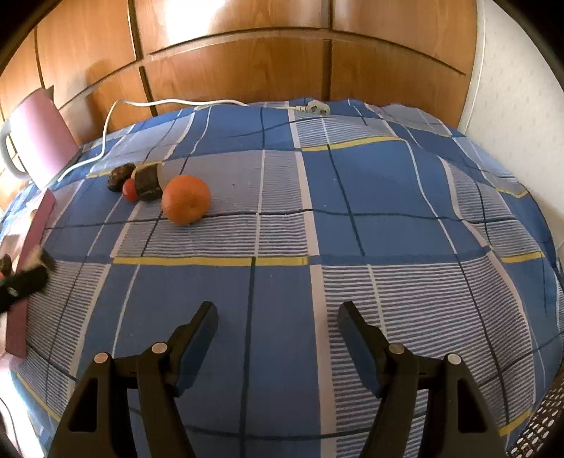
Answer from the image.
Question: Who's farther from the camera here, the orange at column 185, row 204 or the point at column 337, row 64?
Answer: The point at column 337, row 64 is further.

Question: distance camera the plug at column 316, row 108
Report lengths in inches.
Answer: The plug at column 316, row 108 sits about 10.9 in away.

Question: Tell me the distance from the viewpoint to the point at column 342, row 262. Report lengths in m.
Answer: It's 0.141 m away.

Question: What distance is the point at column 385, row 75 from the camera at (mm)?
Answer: About 306 mm from the camera.

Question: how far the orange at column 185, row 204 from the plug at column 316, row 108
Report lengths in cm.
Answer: Just about 25.3 cm.

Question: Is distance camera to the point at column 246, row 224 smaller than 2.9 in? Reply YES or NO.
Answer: NO

